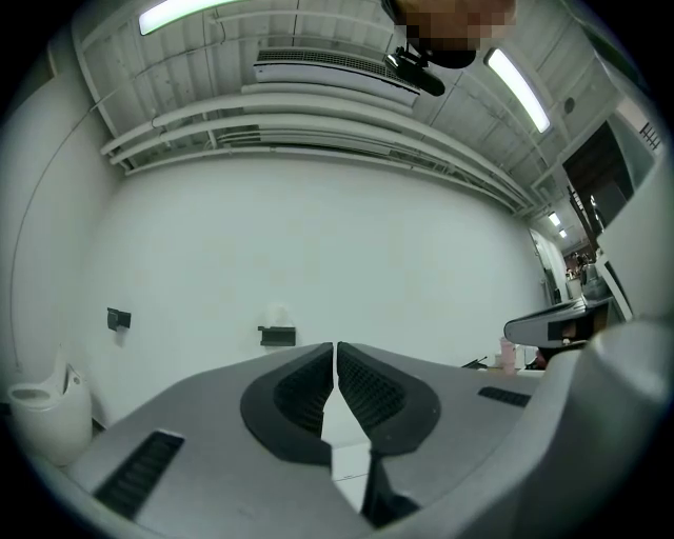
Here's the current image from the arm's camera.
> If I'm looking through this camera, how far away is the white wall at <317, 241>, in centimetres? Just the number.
97.8
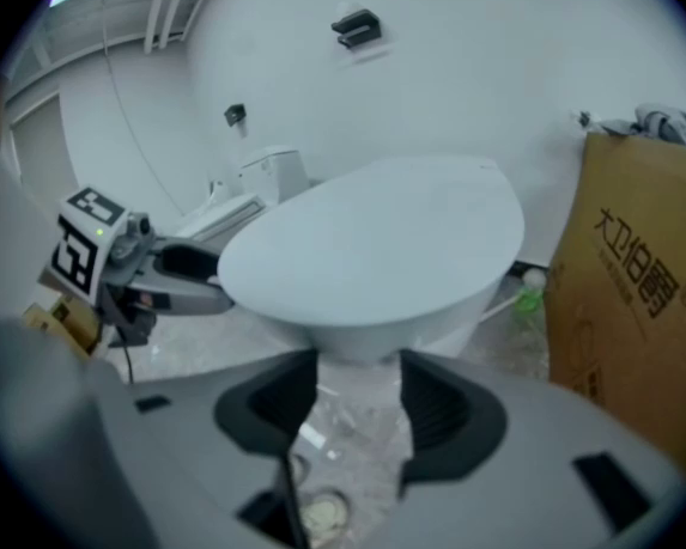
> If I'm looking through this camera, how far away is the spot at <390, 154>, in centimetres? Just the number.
67.7
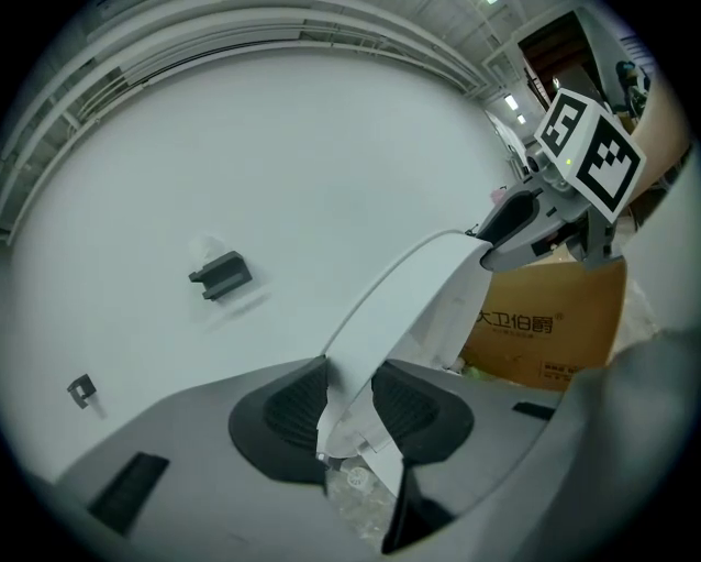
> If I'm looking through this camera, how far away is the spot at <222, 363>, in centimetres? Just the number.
48.5
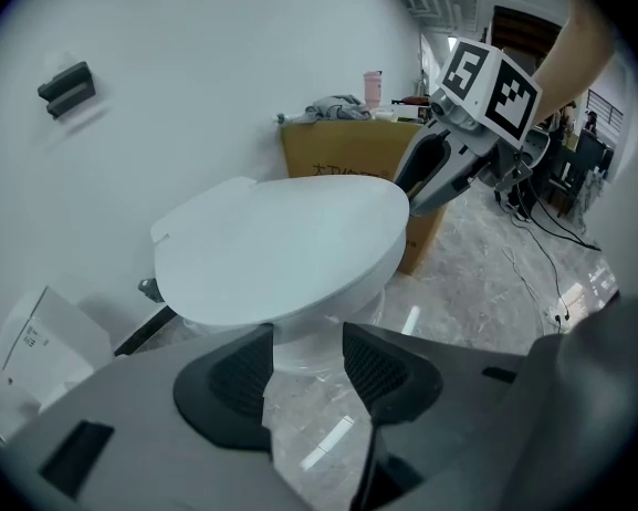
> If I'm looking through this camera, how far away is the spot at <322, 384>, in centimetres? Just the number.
52.2
